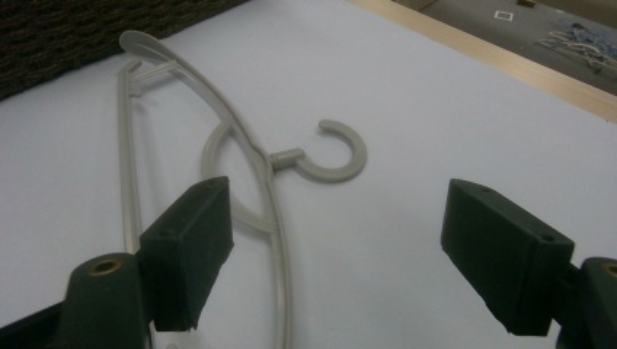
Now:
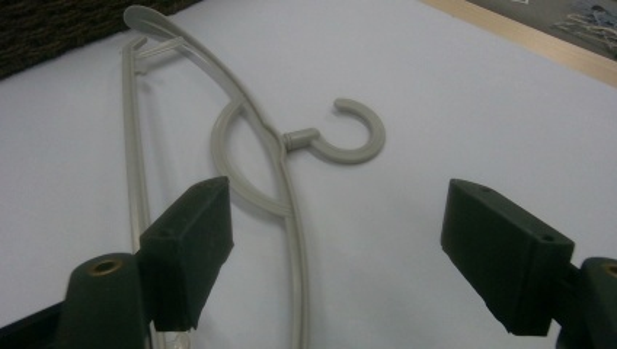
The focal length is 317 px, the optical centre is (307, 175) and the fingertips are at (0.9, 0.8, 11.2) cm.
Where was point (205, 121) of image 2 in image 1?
[197, 141]
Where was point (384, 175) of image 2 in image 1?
[366, 192]
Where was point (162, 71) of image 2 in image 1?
[156, 93]
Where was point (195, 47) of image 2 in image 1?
[188, 70]
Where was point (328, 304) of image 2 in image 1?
[310, 316]
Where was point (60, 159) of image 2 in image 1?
[56, 176]
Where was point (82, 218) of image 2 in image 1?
[77, 232]
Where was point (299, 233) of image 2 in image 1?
[284, 248]
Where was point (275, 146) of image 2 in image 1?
[263, 165]
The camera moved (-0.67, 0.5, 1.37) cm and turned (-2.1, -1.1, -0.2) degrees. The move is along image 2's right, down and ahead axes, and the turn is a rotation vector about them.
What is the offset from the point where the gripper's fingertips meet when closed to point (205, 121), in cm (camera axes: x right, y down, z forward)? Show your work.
Same point in image 1: (197, 141)
Lens distortion: small
With the camera's turn undone = (197, 141) rotated by (2.1, 1.1, 0.2) degrees = (203, 129)
Disparity in y = 129 - 121 = 8 px, too small to triangulate
Depth by eye ~ 25.3 cm
Right of the camera = (x - centre x) * depth / focal length = (205 - 307) * 25.3 / 317 = -8.1 cm
Down from the camera = (y - centre y) * depth / focal length = (121 - 175) * 25.3 / 317 = -4.3 cm
From the fingertips = (right, down, depth) - fingertips = (-8.1, -4.3, 25.3) - (0.9, 0.8, 11.2) = (-9.0, -5.1, 14.1) cm
Between the fingers? no
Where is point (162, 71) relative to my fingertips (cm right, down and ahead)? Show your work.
Same point in image 1: (156, 93)
Lens distortion: small
With the camera's turn undone = (156, 93) rotated by (2.1, 1.1, 0.2) degrees = (162, 81)
Disparity in y = 81 - 71 = 10 px
Pixels from centre = 81 - 175 = -94 px
Depth = (focal length * move down - pixels from centre * move ahead) / disparity = (317 * 0.5 - (-94) * 1.37) / 10 = (158.5 - (-128.78)) / 10 = 287.28 / 10 = 28.7 cm
Right of the camera = (x - centre x) * depth / focal length = (162 - 307) * 28.7 / 317 = -13.1 cm
Down from the camera = (y - centre y) * depth / focal length = (71 - 175) * 28.7 / 317 = -9.4 cm
From the fingertips = (right, down, depth) - fingertips = (-13.1, -9.4, 28.7) - (0.9, 0.8, 11.2) = (-14.0, -10.2, 17.5) cm
Between the fingers? no
